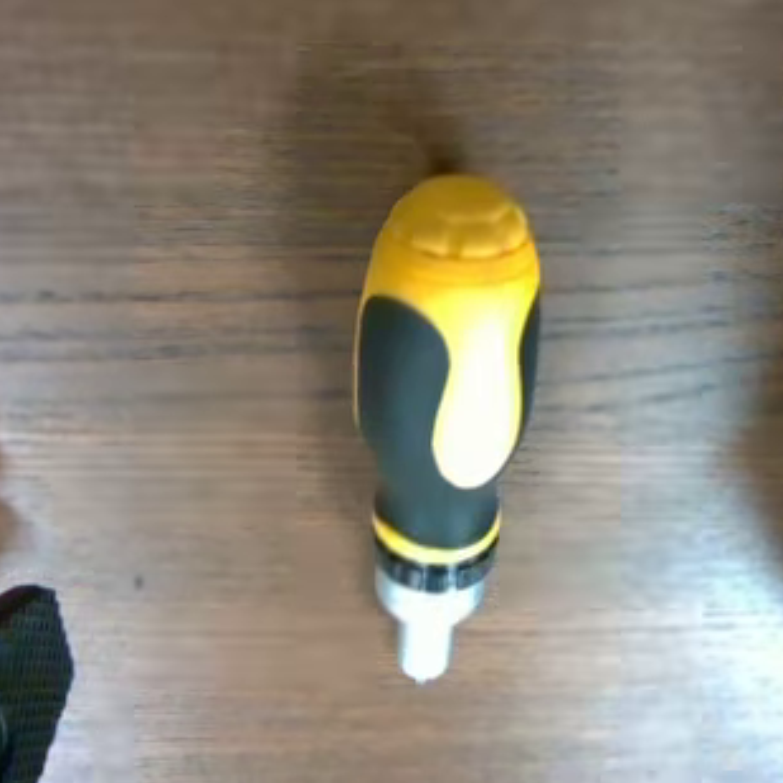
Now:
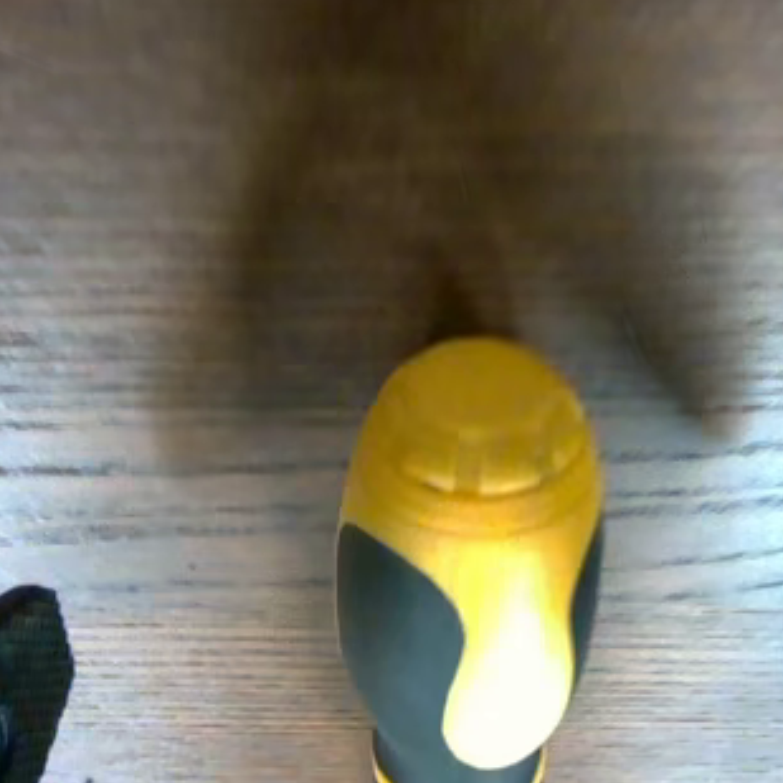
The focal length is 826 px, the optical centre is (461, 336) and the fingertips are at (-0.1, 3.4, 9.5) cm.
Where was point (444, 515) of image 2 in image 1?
[439, 271]
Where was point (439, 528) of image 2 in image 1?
[435, 280]
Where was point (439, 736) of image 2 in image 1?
[429, 451]
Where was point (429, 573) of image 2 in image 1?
[426, 314]
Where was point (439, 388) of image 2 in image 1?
[432, 197]
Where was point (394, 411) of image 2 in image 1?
[403, 213]
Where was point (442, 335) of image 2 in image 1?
[431, 175]
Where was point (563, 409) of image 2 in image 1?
[514, 214]
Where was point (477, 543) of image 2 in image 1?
[460, 290]
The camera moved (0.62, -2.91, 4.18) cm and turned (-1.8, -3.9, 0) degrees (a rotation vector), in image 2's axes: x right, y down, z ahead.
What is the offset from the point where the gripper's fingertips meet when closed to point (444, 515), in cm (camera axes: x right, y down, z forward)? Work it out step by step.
In image 1: (439, 271)
Lens distortion: small
Without the rotation = (439, 271) rotated by (1.8, 3.9, 0) degrees = (495, 245)
Shift in y = 245 − 515 = -270 px
Pixels from centre = 245 − 336 = -91 px
Depth = (focal length × move down − pixels from centre × move ahead) / shift = (826 × (-2.91) − (-91) × 4.18) / (-270) = (-2403.66 − (-380.38)) / (-270) = -2023.28 / (-270) = 7.5 cm
Right of the camera = (x − centre x) × depth / focal length = (444 − 461) × 7.5 / 826 = -0.2 cm
Down from the camera = (y − centre y) × depth / focal length = (515 − 336) × 7.5 / 826 = 1.6 cm
From the fingertips = (right, down, depth) − fingertips = (-0.2, 1.6, 7.5) − (-0.1, 3.4, 9.5) = (-0.1, -1.8, -2.0) cm
Is that point where the fingertips would close? no
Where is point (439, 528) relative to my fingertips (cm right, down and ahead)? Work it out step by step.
In image 1: (435, 280)
Lens distortion: small
Without the rotation = (435, 280) rotated by (1.8, 3.9, 0) degrees = (491, 254)
Shift in y = 254 − 528 = -274 px
Pixels from centre = 254 − 336 = -82 px
Depth = (focal length × move down − pixels from centre × move ahead) / shift = (826 × (-2.91) − (-82) × 4.18) / (-274) = (-2403.66 − (-342.76)) / (-274) = -2060.9 / (-274) = 7.5 cm
Right of the camera = (x − centre x) × depth / focal length = (439 − 461) × 7.5 / 826 = -0.2 cm
Down from the camera = (y − centre y) × depth / focal length = (528 − 336) × 7.5 / 826 = 1.7 cm
From the fingertips = (right, down, depth) − fingertips = (-0.2, 1.7, 7.5) − (-0.1, 3.4, 9.5) = (-0.1, -1.7, -2.0) cm
Is that point where the fingertips would close? no
